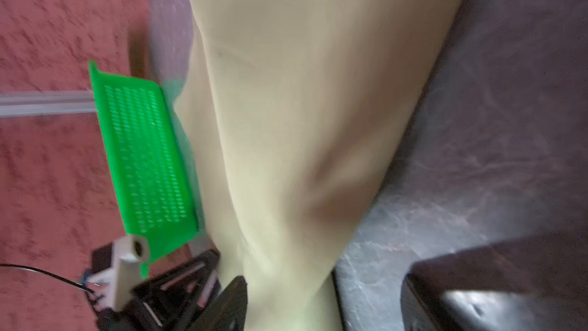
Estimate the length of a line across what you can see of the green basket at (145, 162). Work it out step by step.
Real size ≈ 31.3 cm
Opposite edges: (123, 76), (168, 253)
Size in the image = √((168 - 123)² + (253 - 76)²) = 183 px
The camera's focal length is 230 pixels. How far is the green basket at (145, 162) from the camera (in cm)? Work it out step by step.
Distance from the camera = focal length · real size / size in the image = 230 · 31.3 / 183 = 39.3 cm
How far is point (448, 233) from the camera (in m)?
0.080
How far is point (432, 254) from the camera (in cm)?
8.6
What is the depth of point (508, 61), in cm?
5.9
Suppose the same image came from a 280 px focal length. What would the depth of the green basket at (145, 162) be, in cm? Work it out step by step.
Distance from the camera = focal length · real size / size in the image = 280 · 31.3 / 183 = 47.9 cm
